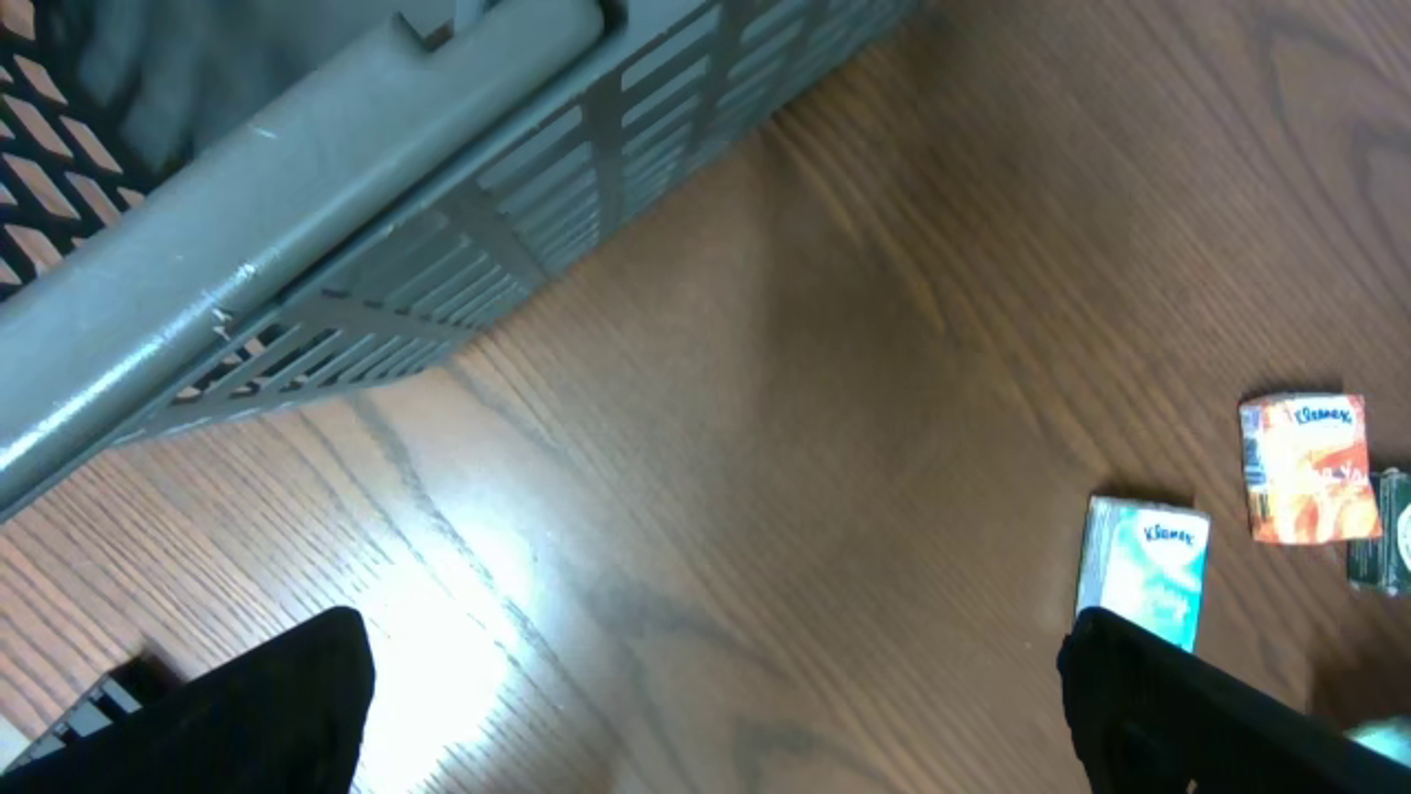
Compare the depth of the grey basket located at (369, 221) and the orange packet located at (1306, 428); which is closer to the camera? the grey basket
